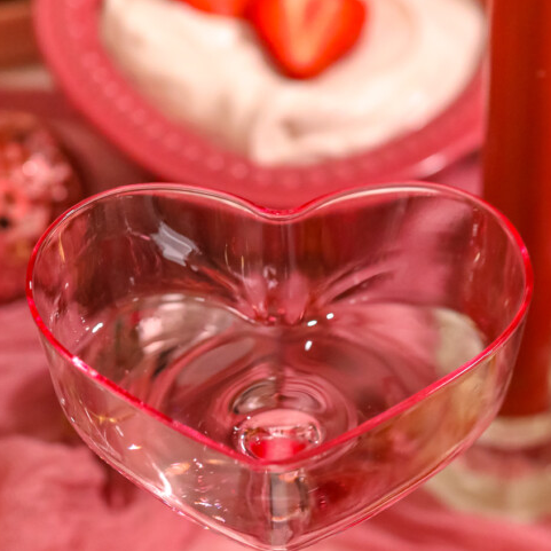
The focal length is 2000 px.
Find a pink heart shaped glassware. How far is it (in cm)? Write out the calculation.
Location: (281, 355)
Endpoints: (47, 355), (516, 349)
Size in pixels = sqrt((516 - 47)**2 + (355 - 349)**2) = 469 px
Physical size ~ 11.3 cm
Depth = focal length * physical size / size in pixels = 2000 * 11.3 / 469 = 48.2 cm
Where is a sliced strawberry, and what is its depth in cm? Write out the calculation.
Location: (307, 24)
Endpoints: (252, 18), (362, 26)
Size in pixels = sqrt((362 - 252)**2 + (26 - 18)**2) = 110 px
Physical size ~ 3.5 cm
Depth = focal length * physical size / size in pixels = 2000 * 3.5 / 110 = 63.6 cm
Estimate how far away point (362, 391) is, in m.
0.485
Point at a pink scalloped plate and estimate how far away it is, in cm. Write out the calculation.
Location: (193, 149)
Endpoints: (41, 50), (481, 88)
Size in pixels = sqrt((481 - 41)**2 + (88 - 50)**2) = 442 px
Physical size ~ 14.1 cm
Depth = focal length * physical size / size in pixels = 2000 * 14.1 / 442 = 63.8 cm
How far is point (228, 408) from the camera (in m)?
0.484
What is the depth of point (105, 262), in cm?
47.6
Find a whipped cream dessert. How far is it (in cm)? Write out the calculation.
Location: (288, 109)
Endpoints: (111, 56), (477, 63)
Size in pixels = sqrt((477 - 111)**2 + (63 - 56)**2) = 366 px
Physical size ~ 11.7 cm
Depth = focal length * physical size / size in pixels = 2000 * 11.7 / 366 = 63.9 cm
